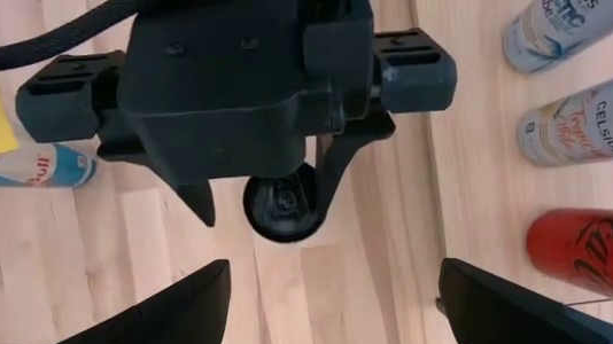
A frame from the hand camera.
For alignment with the tall blue canned beverage at [558, 26], the direction of travel is right.
In the gripper's forward direction, the gap from the tips to the tall blue canned beverage at [558, 26] measures 20.2 cm.
Compared with the jaws, the red can at [604, 250] is off to the right.
Judging by the wrist camera, the tool tip reaches alignment with the tall blue canned beverage at [558, 26] by moving up.
Measured sideways from the fingers, the position of the pale can at [610, 124] is 18.5 cm to the right.
